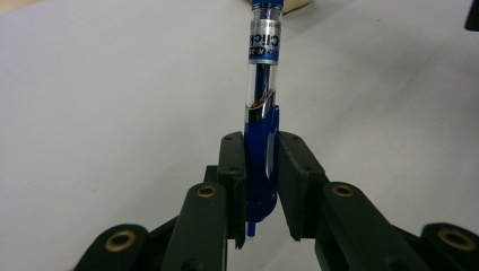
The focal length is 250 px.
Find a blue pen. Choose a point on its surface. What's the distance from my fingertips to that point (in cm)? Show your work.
Where the fingertips would meet: pixel (260, 152), depth ≈ 11.4 cm
Blue pen: pixel (261, 117), depth ≈ 8.4 cm
Forward = object depth - fingertip depth = 8.4 - 11.4 = -3.0 cm
Right of the fingertips ≈ -0.2 cm
Down from the fingertips ≈ -1.4 cm
Distance = √(forward² + right² + down²) = √((-3.0)² + (-0.2)² + (-1.4)²) = 3.3 cm
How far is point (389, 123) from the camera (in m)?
0.20
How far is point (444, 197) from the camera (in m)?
0.17
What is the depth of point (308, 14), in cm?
29.2
